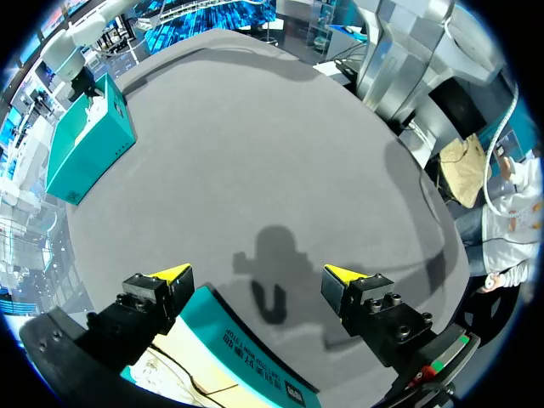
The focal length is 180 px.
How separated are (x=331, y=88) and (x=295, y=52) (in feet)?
6.808

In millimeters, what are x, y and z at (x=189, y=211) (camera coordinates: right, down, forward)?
(-149, 15, 328)

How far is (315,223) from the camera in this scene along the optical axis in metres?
0.329

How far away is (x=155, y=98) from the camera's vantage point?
423 millimetres

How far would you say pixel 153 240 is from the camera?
0.308 m

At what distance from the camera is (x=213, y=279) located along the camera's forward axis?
0.967 ft

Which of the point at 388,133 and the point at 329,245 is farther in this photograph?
the point at 388,133

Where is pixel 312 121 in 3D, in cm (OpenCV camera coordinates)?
(11.1, -19.8, 39.6)

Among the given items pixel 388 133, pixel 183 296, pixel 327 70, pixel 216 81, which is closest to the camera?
pixel 183 296

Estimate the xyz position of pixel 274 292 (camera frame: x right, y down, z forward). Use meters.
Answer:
(0.015, 0.158, 0.292)

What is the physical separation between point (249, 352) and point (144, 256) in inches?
10.67

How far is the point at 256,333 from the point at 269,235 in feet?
0.628

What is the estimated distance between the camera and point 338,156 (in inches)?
14.61

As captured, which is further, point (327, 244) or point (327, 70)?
point (327, 70)

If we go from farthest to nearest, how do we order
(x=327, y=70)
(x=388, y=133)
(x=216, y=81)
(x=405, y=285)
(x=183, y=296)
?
(x=327, y=70) > (x=216, y=81) > (x=388, y=133) > (x=405, y=285) > (x=183, y=296)

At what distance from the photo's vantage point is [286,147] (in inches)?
14.66

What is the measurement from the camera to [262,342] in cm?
26.2

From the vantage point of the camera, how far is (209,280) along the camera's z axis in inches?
11.54

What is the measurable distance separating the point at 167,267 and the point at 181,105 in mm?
415

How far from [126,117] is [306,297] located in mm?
663

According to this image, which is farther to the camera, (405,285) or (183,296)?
(405,285)

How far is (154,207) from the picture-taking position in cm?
32.7

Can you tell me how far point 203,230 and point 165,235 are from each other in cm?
8.4
